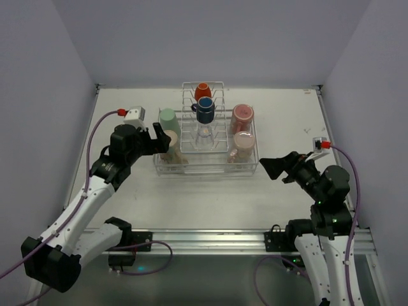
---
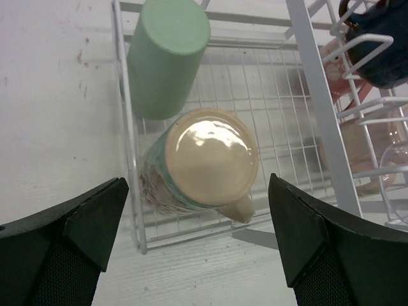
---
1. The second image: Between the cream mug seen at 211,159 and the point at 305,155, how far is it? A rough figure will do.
Estimated: 31 cm.
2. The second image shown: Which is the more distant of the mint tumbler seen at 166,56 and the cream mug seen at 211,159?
The mint tumbler is deeper.
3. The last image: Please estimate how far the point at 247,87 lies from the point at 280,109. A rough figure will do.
Just about 7 cm.
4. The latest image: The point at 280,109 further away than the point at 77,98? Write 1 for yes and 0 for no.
1
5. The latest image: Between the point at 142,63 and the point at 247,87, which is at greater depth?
The point at 247,87 is further.
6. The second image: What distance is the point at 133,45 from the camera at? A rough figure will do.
The point at 133,45 sits about 23 cm away.
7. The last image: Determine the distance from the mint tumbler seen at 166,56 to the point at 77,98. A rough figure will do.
Close to 19 cm.
